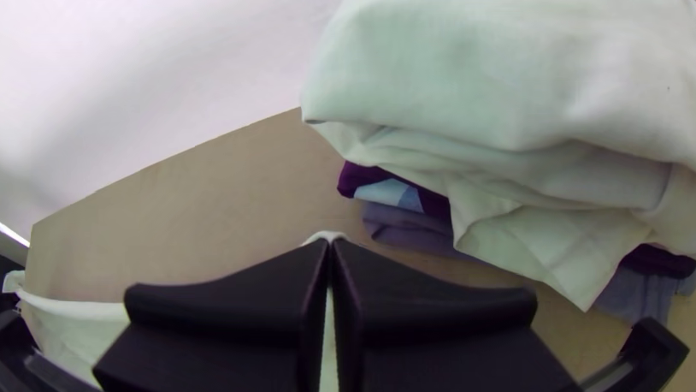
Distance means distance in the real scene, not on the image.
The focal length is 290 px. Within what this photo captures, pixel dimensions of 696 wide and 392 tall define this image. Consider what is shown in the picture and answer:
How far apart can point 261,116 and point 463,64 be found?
27.6 cm

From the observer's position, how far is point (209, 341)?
3.8 centimetres

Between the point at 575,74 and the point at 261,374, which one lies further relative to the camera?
the point at 575,74

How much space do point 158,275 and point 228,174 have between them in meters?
0.140

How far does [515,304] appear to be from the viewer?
39 millimetres

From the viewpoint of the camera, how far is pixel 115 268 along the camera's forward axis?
0.284 metres

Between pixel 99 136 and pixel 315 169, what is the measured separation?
1.270ft

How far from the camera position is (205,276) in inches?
9.77

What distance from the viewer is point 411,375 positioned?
35 mm

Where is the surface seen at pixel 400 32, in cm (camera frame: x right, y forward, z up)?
(2.1, 10.1, 6.3)

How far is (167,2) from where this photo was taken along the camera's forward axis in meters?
0.221

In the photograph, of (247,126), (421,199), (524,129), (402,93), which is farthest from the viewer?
(247,126)

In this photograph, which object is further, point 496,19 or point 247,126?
point 247,126

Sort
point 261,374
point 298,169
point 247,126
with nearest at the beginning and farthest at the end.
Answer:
point 261,374 → point 298,169 → point 247,126

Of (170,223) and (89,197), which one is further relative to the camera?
(89,197)

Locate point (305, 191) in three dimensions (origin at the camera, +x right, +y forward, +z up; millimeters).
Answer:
(-38, 260, 4)

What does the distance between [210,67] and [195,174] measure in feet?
0.444

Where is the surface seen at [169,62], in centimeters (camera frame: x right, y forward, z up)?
(-22.0, 28.6, 16.2)

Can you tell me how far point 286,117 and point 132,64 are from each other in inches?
8.80

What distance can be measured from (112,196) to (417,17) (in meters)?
0.471

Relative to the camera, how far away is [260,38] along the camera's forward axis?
11.58 inches

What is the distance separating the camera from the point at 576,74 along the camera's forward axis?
0.223 feet

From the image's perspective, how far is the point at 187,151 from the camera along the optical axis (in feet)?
1.081
